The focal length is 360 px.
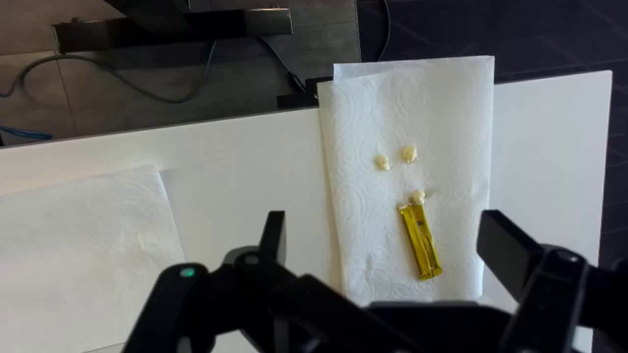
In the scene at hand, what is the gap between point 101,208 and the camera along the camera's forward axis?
0.33 m

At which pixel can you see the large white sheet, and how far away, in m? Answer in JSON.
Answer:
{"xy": [83, 255], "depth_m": 0.340}

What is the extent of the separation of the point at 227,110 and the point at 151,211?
2.728ft

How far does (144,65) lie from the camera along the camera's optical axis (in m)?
1.06

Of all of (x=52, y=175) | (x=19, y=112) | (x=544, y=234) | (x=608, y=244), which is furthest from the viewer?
(x=608, y=244)

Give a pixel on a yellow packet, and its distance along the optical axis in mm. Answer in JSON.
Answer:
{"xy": [421, 242], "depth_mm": 400}

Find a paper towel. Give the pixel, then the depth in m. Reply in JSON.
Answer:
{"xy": [416, 97], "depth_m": 0.365}

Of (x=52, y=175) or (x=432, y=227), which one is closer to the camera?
(x=52, y=175)

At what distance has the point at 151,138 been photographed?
1.082 feet

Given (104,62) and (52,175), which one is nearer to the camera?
(52,175)

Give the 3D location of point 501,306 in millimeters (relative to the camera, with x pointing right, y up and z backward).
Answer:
(234, -161, -454)

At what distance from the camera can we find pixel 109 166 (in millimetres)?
329

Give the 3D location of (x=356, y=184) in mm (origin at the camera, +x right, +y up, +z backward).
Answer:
(43, -6, -373)

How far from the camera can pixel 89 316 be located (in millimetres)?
355

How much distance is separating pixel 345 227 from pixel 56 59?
105.8 centimetres

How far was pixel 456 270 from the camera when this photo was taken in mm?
421

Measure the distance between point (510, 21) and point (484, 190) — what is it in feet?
3.76

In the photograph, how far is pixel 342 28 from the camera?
1151mm

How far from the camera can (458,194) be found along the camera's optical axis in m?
0.40

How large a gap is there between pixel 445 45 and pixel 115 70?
3.468 feet
